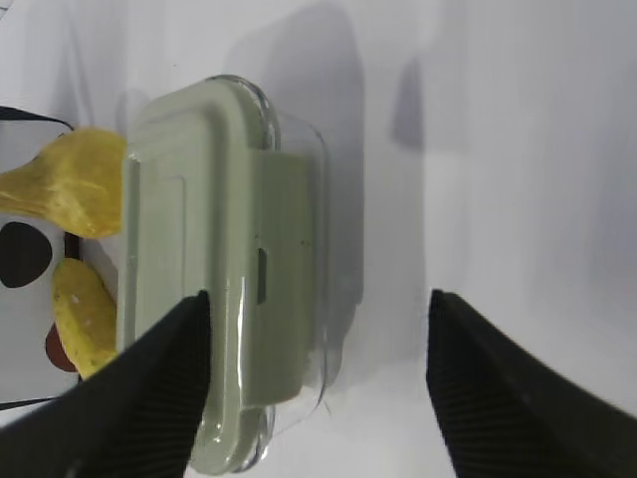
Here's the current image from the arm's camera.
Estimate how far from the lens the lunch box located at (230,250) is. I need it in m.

Approx. 0.168 m

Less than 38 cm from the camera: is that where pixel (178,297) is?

Yes

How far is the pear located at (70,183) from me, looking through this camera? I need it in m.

Approx. 0.295 m

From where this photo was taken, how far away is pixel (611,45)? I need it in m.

Approx. 0.138 m

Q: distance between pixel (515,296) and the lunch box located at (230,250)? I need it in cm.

Approx. 9.5 cm

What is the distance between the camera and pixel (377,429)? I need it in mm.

Approx. 194 mm

